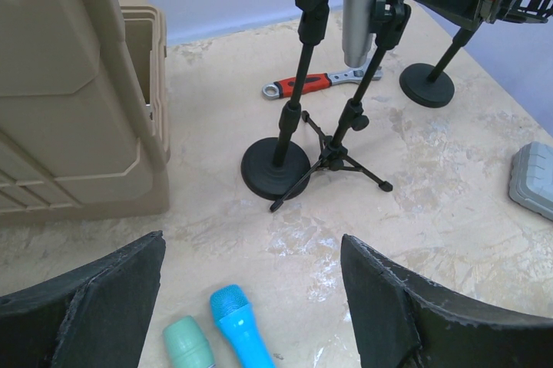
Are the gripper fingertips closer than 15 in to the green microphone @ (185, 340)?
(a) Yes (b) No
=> a
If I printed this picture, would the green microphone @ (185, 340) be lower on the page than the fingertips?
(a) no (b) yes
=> b
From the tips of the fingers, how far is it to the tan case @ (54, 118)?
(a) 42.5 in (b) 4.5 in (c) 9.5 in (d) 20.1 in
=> b
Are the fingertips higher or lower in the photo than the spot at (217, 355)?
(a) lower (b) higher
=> b
